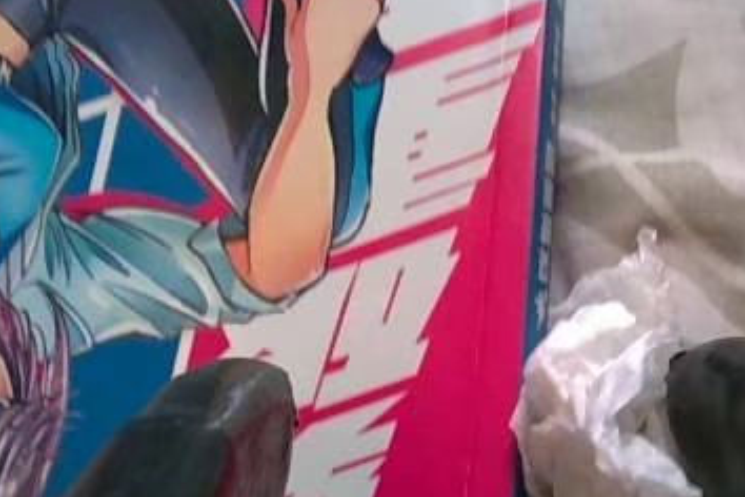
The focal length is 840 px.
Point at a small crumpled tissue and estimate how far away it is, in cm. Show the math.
Location: (609, 443)
Endpoints: (516, 429), (676, 452)
Span in pixels = √((676 - 516)² + (452 - 429)²) = 162 px
Physical span ≈ 2.0 cm
Distance = focal length × physical span / span in pixels = 840 × 2.0 / 162 = 10.4 cm
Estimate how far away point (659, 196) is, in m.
0.117
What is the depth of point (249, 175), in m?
0.126
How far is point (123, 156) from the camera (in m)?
0.130
